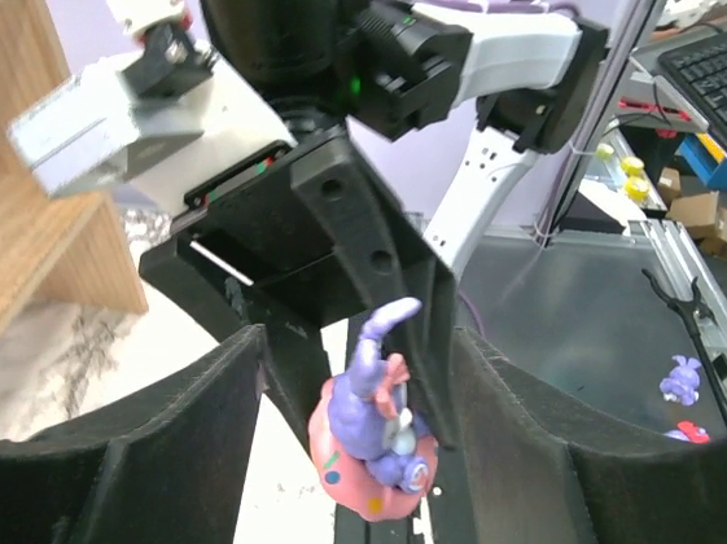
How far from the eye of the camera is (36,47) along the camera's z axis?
433 millimetres

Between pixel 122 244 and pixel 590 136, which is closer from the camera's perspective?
pixel 122 244

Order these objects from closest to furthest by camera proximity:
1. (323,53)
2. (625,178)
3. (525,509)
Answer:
1. (525,509)
2. (323,53)
3. (625,178)

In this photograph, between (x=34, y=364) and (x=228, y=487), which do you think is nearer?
(x=228, y=487)

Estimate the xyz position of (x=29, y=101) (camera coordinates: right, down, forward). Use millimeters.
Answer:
(-310, -158, 476)

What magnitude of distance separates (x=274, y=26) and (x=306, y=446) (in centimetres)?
17.4

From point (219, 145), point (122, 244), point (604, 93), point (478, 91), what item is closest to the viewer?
point (219, 145)

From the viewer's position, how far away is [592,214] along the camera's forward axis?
0.91 m

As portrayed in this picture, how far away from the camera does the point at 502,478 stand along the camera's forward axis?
7.9 cm

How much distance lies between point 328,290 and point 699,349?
0.73 metres

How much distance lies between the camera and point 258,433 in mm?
602

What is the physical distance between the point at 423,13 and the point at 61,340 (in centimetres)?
60.5

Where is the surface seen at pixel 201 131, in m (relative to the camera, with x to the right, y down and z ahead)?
(-0.056, -0.048, 0.176)

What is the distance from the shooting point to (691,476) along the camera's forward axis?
36mm

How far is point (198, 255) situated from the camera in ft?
0.65

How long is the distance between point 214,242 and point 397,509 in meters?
0.13

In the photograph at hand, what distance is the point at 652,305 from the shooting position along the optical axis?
2.624 ft

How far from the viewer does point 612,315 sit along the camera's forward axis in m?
0.78

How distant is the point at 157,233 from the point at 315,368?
66.0cm

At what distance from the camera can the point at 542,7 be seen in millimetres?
415

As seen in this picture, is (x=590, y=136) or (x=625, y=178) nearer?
(x=590, y=136)

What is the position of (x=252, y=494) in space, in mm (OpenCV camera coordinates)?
(-121, 243, 554)

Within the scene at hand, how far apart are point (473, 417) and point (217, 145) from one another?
13.3cm
